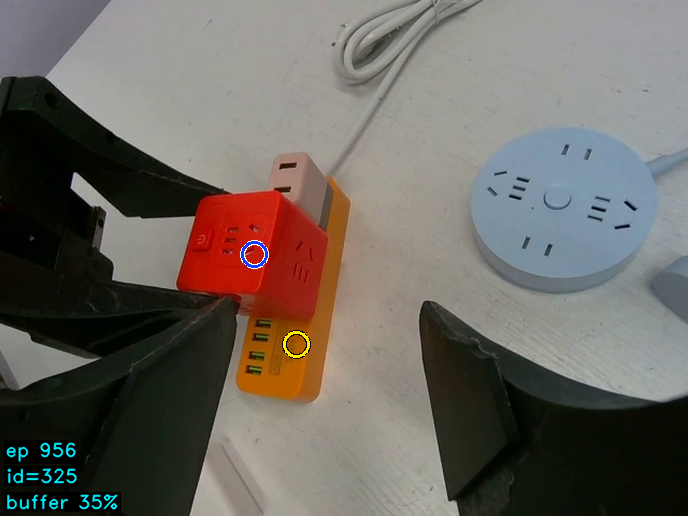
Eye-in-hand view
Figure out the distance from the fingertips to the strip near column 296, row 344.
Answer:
roughly 0.13 meters
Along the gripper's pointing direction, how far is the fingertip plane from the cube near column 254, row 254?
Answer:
roughly 0.06 meters
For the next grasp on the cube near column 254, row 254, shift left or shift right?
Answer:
left
